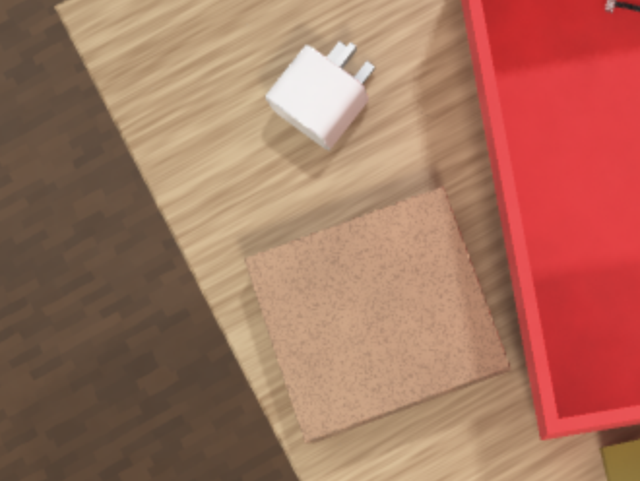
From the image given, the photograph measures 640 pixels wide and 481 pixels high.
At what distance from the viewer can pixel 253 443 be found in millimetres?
1397

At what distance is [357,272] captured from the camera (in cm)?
74.7

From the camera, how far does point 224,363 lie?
1.42 meters

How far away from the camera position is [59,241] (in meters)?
1.47

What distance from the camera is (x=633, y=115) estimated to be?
769 mm

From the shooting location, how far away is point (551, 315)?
0.76m

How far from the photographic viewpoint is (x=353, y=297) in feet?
2.44

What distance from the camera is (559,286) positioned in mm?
758
